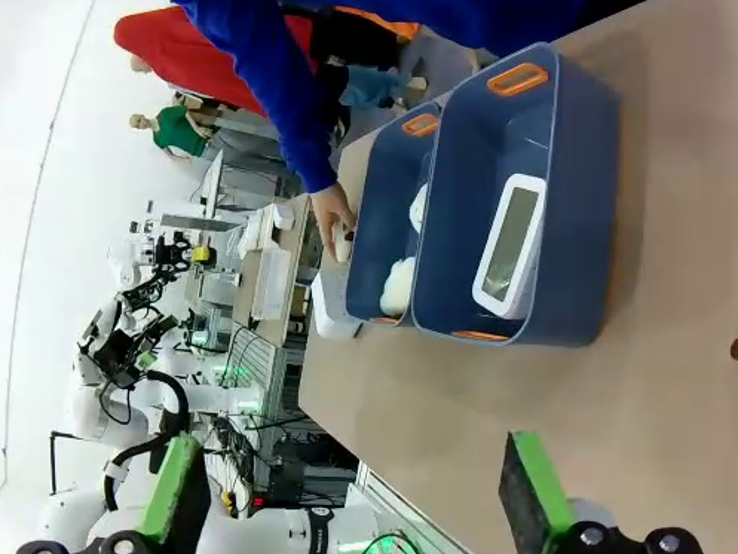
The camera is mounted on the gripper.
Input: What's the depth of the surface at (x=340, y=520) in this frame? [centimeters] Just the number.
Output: 99.7
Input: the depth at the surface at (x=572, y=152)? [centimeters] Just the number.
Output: 42.6
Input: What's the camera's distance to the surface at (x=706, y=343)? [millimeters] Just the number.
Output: 352
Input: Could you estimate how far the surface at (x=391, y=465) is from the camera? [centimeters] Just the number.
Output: 75.1
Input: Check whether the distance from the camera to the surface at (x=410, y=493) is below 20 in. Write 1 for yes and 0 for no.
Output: 0
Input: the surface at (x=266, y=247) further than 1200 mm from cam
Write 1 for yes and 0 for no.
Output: 1
